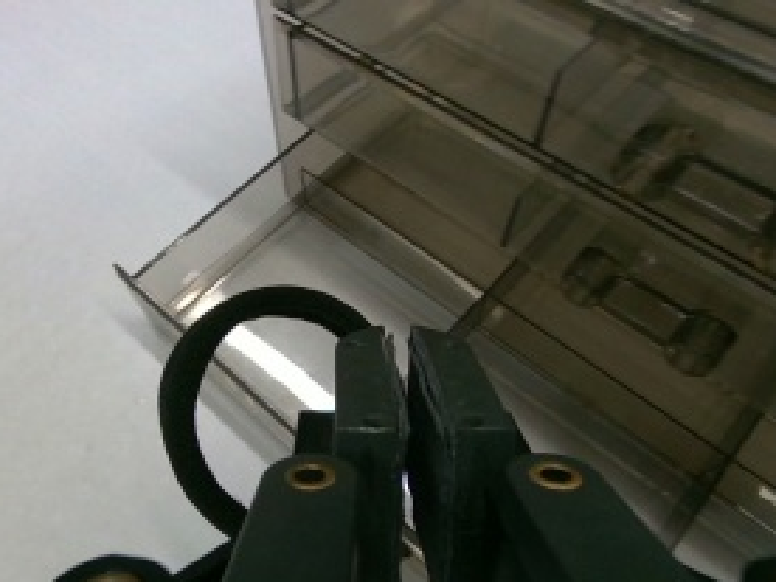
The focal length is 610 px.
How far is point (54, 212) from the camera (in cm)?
21.8
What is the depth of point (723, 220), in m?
0.098
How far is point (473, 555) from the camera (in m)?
0.075
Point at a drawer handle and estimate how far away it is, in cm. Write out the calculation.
Location: (690, 333)
Opposite edges: (570, 269), (720, 357)
Apparent size = sqrt((720 - 570)^2 + (357 - 269)^2) = 174 px
Physical size: about 3.4 cm
Distance from the camera = focal length * physical size / apparent size = 610 * 3.4 / 174 = 11.9 cm
